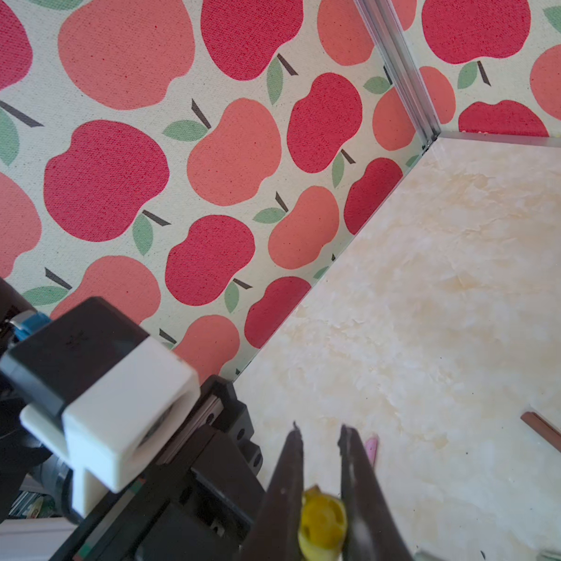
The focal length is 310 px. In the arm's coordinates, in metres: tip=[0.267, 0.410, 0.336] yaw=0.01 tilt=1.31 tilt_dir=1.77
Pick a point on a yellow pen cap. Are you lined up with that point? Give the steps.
Yellow pen cap: at (322, 524)
Spot straight below the gripper: (526, 546)
Offset right in the image ≈ 0.013 m (measured in the arm's xy plane; from this camera angle, the point appears left of the landing spot)
Offset up in the image ≈ -0.021 m (measured in the arm's xy plane; from this camera angle, the point appears above the landing spot)
Image right, in the arm's axes = (cos(yaw), sin(yaw)) = (cos(0.01), sin(0.01)) = (1.000, 0.010)
Image up, in the arm's axes = (-sin(yaw), cos(yaw)) = (-0.010, 1.000)
Move = offset right × image right + offset up × image up = 0.013 × (1.000, 0.010) + (-0.021) × (-0.010, 1.000) = (0.013, -0.021) m
New position = tip + move = (0.267, 0.410) + (0.013, -0.021) = (0.280, 0.389) m
Distance to move = √(0.013² + (-0.021)²) = 0.025 m
Lined up (within 0.02 m)? 0.025 ≥ 0.02, so no
